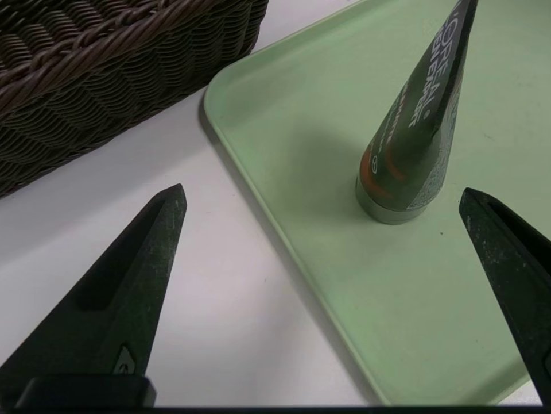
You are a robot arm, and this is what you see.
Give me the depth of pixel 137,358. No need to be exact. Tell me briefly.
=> Pixel 137,358 sits about 84 millimetres away.
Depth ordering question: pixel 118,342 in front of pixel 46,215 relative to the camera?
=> Yes
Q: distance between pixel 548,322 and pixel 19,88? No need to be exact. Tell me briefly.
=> Around 214 millimetres, point to point.
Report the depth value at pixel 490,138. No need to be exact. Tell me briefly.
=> The depth is 247 millimetres.
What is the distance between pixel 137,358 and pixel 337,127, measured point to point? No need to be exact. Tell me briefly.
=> About 213 millimetres, straight-line.
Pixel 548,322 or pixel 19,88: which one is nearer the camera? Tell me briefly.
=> Closer: pixel 548,322
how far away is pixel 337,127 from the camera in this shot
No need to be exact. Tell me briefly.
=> Somewhere near 261 millimetres.
